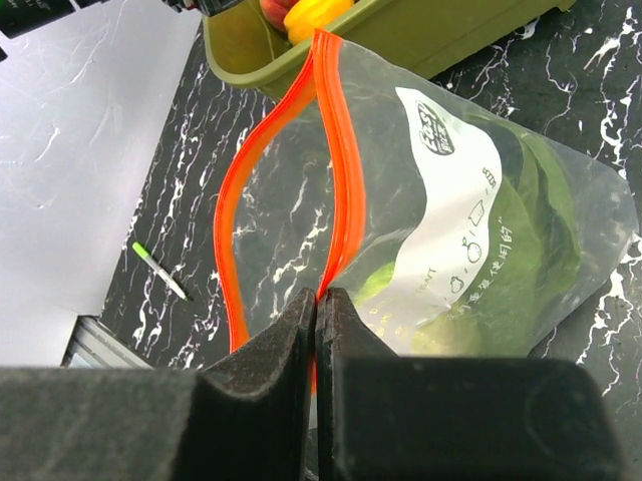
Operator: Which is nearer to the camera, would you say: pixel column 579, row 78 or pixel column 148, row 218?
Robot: pixel column 579, row 78
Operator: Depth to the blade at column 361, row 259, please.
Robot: not in this picture
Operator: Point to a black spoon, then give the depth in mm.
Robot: not in frame
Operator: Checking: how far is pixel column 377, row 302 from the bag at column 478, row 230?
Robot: about 57 mm
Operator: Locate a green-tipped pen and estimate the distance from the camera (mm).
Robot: column 158, row 271, 682 mm
